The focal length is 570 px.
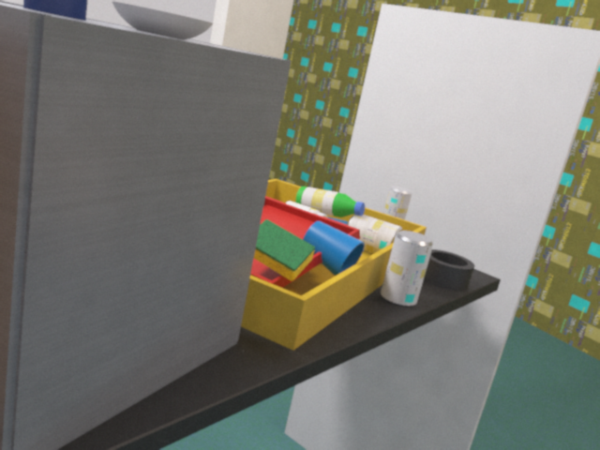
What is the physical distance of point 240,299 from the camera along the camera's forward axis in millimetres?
738

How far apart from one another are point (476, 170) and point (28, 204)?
1215 mm

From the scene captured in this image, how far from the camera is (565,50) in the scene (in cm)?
128.3

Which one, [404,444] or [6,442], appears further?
[404,444]

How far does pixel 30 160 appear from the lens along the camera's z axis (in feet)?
1.331

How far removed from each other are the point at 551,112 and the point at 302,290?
2.494ft

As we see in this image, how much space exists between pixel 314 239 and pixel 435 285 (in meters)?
0.319

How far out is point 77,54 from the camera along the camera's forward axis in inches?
16.08

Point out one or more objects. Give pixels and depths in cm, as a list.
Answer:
- bottle (329,202): 125.0 cm
- can (406,268): 98.4 cm
- sponge (282,250): 90.5 cm

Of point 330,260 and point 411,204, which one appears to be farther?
point 411,204

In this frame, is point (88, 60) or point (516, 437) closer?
point (88, 60)

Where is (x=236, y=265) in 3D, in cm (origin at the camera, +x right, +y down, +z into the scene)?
(-7.8, 5.0, 70.2)

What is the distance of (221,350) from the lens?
2.414 ft

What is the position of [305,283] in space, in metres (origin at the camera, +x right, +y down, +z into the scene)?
(0.009, 0.103, 1.011)

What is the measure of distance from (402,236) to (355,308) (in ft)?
0.489

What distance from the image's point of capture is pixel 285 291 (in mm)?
777

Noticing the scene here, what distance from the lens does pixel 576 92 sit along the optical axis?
1.277m

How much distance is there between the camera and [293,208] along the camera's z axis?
112.1 cm
